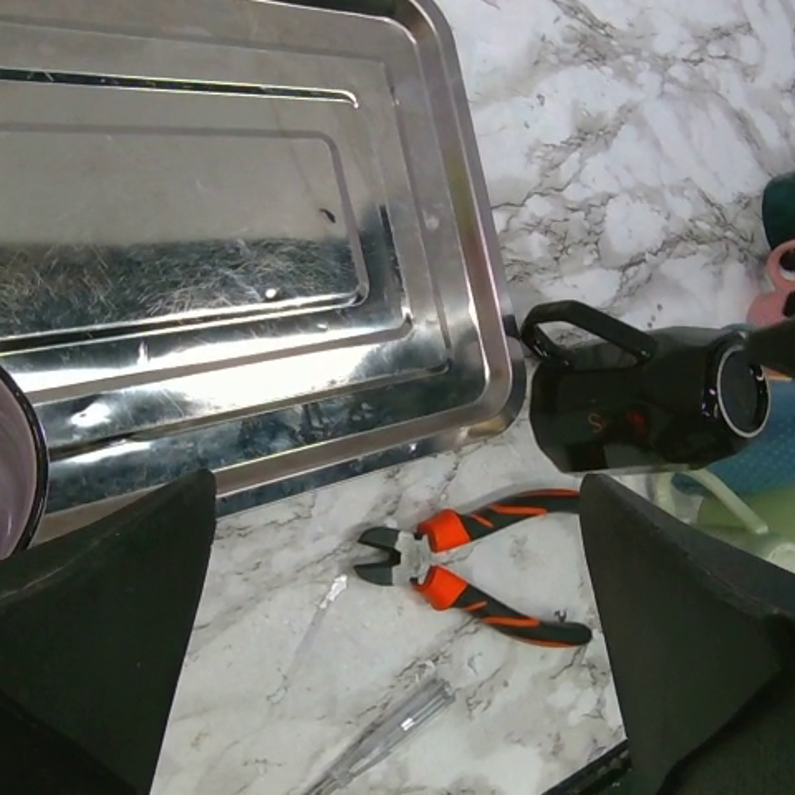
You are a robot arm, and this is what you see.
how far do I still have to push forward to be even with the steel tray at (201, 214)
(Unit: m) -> 0.17 m
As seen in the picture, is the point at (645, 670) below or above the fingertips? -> below
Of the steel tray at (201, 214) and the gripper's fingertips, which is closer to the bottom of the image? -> the gripper's fingertips
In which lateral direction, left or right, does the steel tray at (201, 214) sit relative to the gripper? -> left
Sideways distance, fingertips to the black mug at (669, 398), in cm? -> right by 13 cm
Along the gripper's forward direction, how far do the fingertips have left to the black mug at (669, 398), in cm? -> 13 cm
